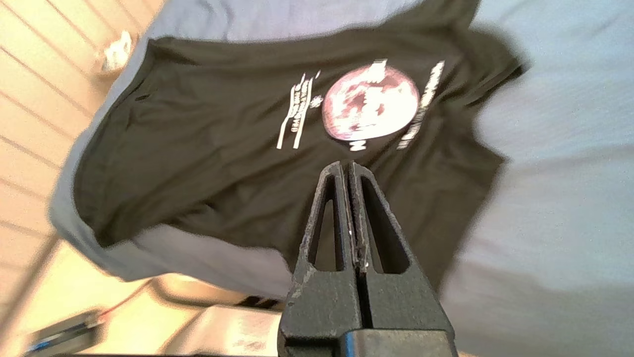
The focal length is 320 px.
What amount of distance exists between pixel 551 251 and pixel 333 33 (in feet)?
1.464

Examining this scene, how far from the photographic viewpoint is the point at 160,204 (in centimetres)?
48.9

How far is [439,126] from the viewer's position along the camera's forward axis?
0.415 meters

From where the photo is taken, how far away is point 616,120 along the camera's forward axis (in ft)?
1.177

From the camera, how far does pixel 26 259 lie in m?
1.248

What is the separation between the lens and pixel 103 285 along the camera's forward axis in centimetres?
128.9

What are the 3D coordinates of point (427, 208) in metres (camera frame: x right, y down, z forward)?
(0.127, 0.032, 0.377)

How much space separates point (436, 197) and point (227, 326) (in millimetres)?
586

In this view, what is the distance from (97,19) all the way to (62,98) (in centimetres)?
38.0

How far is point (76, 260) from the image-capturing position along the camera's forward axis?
1.387 metres

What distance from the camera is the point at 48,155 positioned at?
49.50 inches

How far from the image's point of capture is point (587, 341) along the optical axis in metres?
0.312

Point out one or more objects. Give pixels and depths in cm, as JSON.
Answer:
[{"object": "garment", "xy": [223, 144], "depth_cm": 49.7}]

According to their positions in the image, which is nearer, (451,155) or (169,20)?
(451,155)

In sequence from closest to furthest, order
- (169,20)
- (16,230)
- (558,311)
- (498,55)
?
1. (558,311)
2. (498,55)
3. (169,20)
4. (16,230)

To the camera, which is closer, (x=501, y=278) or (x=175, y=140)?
(x=501, y=278)

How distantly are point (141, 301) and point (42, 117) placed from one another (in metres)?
0.794

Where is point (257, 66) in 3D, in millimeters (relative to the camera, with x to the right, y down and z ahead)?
(-108, -199, 557)
